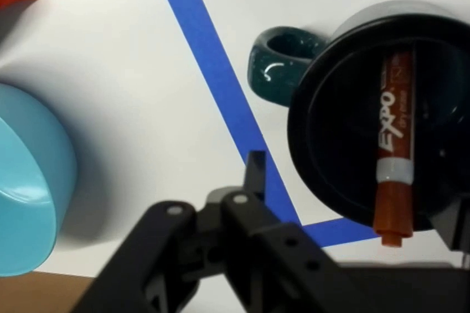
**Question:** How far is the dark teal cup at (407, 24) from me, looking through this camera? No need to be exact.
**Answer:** I'd say 16 centimeters.

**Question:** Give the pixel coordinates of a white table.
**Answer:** (140, 66)

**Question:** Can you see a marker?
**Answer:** Yes.

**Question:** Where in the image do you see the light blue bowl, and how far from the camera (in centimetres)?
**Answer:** (51, 149), 30 centimeters

